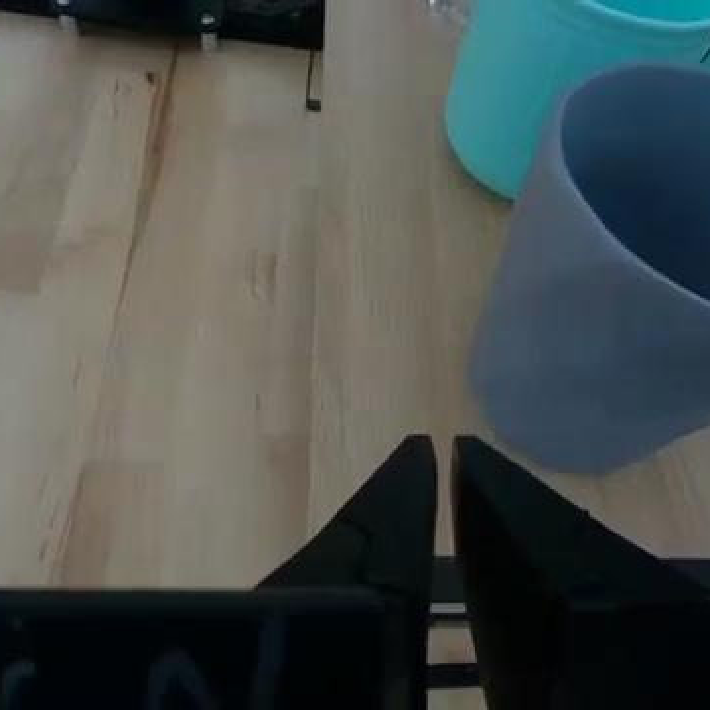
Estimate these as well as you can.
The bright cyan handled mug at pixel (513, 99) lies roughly 175 mm from the fingertips.
